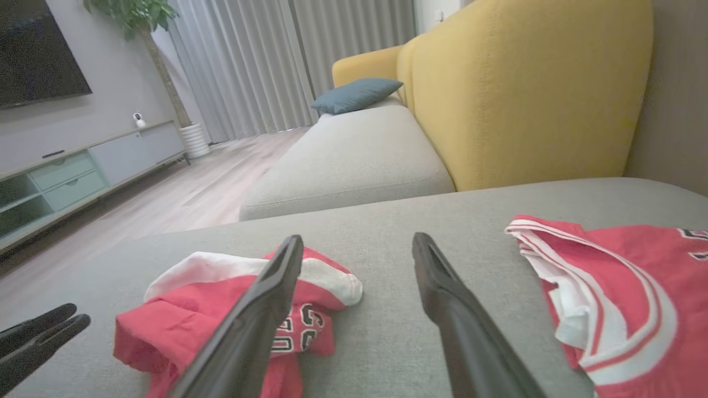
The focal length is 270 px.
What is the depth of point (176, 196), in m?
2.06
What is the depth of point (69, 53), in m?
2.09
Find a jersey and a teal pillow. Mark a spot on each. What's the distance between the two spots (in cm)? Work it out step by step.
Jersey: at (619, 282), depth ≈ 19.5 cm
Teal pillow: at (356, 94), depth ≈ 161.9 cm
Gap across the image ≈ 82.1 cm
Depth gap = 161.9 - 19.5 = 142.4 cm
Distance = sqrt(gap across the image^2 + depth gap^2) = sqrt(82.1^2 + 142.4^2) = 164.4 cm
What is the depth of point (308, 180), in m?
0.70
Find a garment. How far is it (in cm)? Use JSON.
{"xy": [144, 331], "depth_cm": 18.4}
